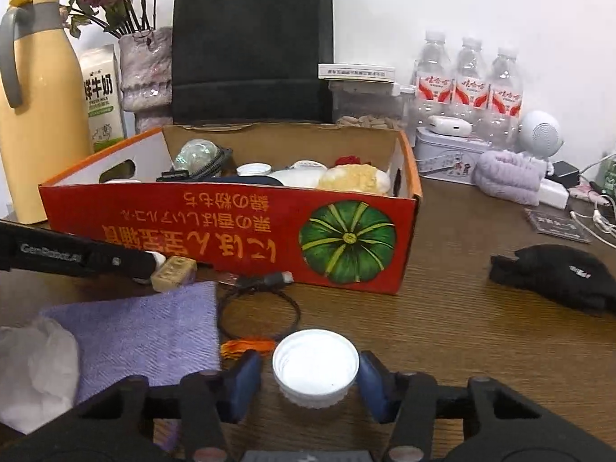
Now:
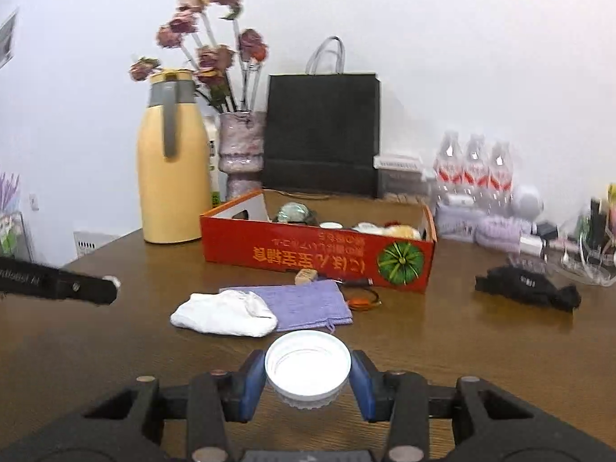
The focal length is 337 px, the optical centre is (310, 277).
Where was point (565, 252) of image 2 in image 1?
[595, 207]
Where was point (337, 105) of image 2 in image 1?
[265, 1]
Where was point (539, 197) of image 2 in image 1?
[558, 129]
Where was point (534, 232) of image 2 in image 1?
[550, 174]
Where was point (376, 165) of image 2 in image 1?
[324, 75]
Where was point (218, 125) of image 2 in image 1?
[117, 53]
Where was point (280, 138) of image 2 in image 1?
[191, 56]
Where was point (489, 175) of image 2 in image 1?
[490, 93]
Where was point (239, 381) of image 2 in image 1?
on the gripper
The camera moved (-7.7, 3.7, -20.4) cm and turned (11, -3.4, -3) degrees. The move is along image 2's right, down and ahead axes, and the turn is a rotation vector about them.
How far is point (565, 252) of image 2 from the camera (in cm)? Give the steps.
Same point in image 1: (595, 207)
Lens distortion: too large to triangulate
Estimated depth: about 57.3 cm
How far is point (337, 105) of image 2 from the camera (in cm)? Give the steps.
Same point in image 1: (265, 1)
Lens distortion: too large to triangulate
Estimated depth: about 62.6 cm
